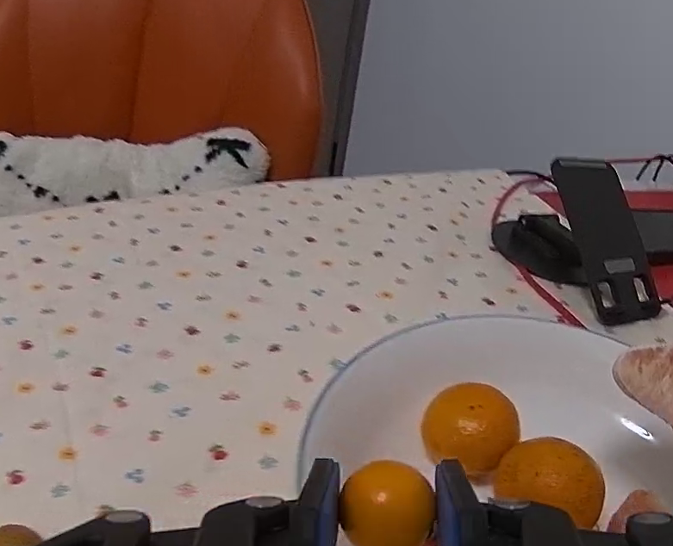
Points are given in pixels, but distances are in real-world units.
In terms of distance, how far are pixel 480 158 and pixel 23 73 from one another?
0.962 m

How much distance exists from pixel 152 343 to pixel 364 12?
5.242ft

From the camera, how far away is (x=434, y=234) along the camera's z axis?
44.4 centimetres

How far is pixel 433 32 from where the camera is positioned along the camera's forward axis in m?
1.444

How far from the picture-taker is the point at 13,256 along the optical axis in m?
0.370

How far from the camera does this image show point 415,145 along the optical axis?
1.573 meters

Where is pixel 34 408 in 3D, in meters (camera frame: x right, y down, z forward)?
(-0.139, 0.059, 0.265)

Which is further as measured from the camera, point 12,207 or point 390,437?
point 12,207

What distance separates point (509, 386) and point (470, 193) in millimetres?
266

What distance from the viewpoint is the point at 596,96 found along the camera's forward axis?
1.037 meters

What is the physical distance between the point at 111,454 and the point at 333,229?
235mm

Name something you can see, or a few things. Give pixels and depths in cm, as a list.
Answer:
- orange chair (132, 50): 71.4 cm
- small orange (386, 508): 13.2 cm
- white cushion (63, 175): 63.2 cm
- white plate (537, 356): 28.9 cm
- tabletop (11, 334): 30.6 cm

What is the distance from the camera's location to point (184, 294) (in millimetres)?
355

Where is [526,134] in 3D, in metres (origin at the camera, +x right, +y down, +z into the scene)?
(0.373, -0.279, 1.217)

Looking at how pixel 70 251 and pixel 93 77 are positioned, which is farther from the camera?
pixel 93 77

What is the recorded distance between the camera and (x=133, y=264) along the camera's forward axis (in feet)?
1.234

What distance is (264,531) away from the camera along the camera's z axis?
0.104 metres
